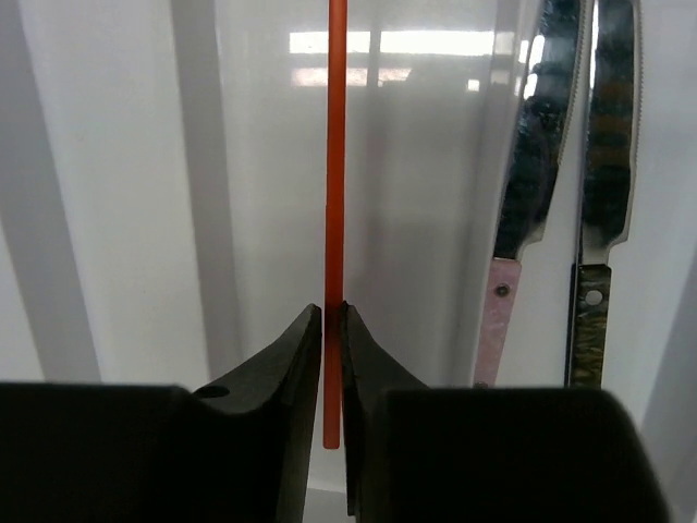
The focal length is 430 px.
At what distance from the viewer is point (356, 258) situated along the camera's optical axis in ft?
0.586

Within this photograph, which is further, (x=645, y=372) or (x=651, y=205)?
(x=645, y=372)

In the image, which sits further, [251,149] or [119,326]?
[119,326]

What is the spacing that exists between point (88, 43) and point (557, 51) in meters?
0.173

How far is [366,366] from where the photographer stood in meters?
0.091

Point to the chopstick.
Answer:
(337,163)

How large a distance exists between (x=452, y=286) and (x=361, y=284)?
3.8cm

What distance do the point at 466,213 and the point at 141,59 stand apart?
140 mm

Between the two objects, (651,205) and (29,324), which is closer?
(651,205)

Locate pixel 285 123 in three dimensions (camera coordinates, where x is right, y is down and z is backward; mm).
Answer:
(-24, -55, -164)

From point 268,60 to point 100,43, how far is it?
0.068 meters

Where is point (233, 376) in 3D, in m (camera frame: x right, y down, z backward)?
(-0.023, 0.022, -0.085)

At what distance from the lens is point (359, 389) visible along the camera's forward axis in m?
0.078

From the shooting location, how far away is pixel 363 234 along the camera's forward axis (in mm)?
175

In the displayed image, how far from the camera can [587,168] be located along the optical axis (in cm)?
15.2

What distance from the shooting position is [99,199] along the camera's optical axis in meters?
0.187

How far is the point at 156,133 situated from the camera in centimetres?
17.3

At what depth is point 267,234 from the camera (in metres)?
0.180
